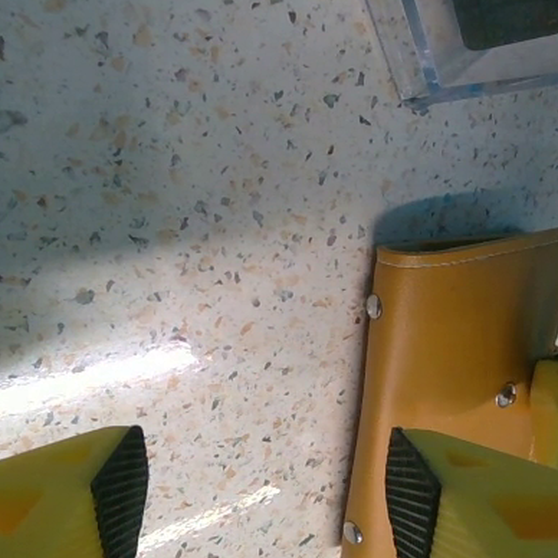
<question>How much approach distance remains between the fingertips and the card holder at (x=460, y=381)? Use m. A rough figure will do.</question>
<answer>0.06 m.</answer>
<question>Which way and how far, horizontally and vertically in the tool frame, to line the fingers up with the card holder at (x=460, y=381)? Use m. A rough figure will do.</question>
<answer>Right 0.06 m; down 0.04 m.</answer>
